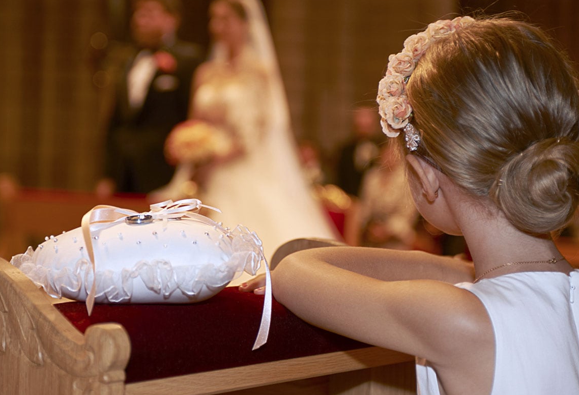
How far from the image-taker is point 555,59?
4.38ft

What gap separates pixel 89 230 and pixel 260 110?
16.6 feet

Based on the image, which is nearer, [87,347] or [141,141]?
[87,347]

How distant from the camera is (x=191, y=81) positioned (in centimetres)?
676

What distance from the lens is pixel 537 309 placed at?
1294mm

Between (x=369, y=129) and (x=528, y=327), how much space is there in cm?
883

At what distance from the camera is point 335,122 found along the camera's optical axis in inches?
433

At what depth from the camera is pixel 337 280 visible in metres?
1.32

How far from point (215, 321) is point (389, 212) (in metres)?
7.15

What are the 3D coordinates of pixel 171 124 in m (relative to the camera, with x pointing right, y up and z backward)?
(-1.08, 0.66, -6.85)

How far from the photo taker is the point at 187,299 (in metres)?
1.30

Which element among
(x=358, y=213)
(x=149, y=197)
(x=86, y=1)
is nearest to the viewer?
(x=149, y=197)

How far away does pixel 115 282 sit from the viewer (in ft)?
4.08

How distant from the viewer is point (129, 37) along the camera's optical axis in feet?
33.4

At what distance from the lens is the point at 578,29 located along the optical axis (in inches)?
524

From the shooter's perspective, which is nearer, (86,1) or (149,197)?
(149,197)

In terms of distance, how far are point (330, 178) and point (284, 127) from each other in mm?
4040

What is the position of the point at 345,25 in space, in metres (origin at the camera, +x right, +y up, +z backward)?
(0.82, 2.51, -10.91)

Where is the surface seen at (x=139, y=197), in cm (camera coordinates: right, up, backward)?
(-119, 0, -595)

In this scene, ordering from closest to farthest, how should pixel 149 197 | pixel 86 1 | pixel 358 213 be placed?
pixel 149 197 → pixel 358 213 → pixel 86 1

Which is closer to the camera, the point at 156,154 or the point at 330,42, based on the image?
the point at 156,154

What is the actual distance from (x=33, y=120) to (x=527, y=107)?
979 centimetres

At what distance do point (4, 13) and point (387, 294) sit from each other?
32.2 feet
